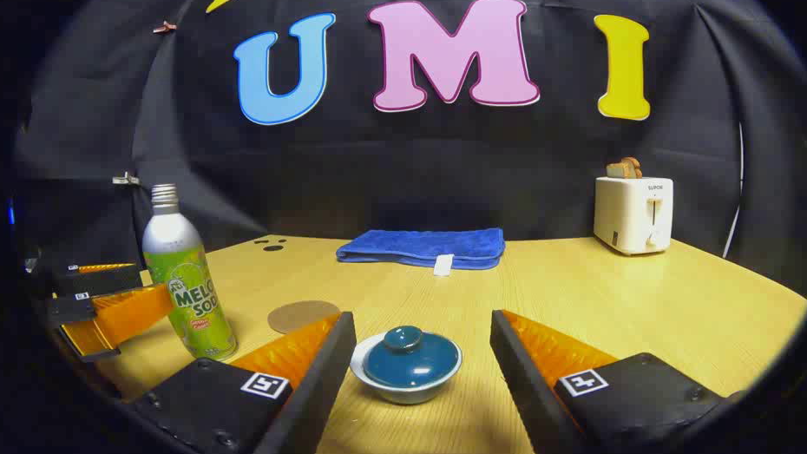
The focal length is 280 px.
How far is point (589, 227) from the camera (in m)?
0.640
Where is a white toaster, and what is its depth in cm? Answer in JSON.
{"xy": [633, 213], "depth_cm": 42.5}
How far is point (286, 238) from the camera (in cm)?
79.9
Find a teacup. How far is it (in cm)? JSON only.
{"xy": [405, 365], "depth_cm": 14.8}
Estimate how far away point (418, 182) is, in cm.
67.6
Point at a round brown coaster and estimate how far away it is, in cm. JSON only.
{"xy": [302, 316], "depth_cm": 31.2}
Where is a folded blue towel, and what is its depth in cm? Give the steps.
Position in the image: (425, 247)
Endpoints: (338, 248), (503, 248)
Size in the image = 503 - 338 = 165 px
Physical size ~ 36.3 cm
Distance = focal length * physical size / size in the image = 280 * 36.3 / 165 = 61.6 cm
